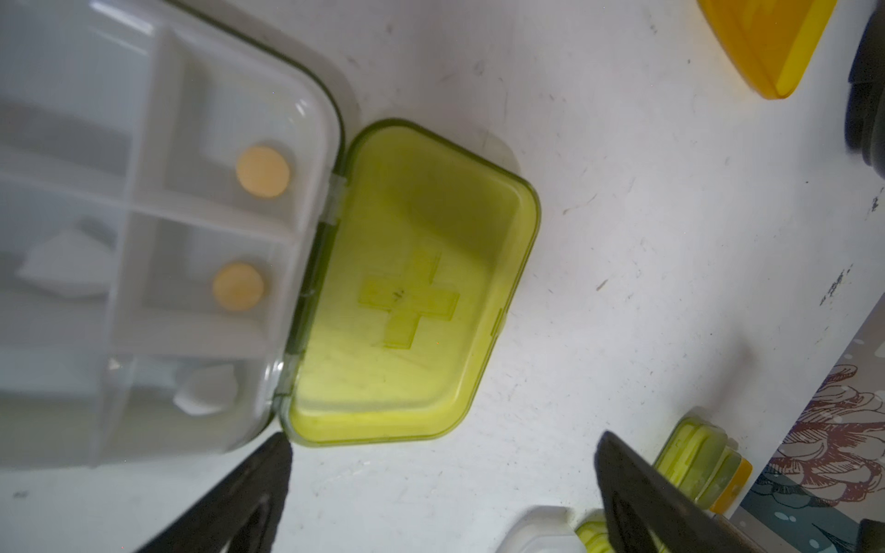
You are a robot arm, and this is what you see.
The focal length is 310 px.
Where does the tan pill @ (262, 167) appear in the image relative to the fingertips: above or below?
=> above
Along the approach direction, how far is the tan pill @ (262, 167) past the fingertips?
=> 20 mm
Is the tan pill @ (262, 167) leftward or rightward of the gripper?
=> left
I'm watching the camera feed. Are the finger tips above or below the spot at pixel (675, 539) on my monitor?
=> above
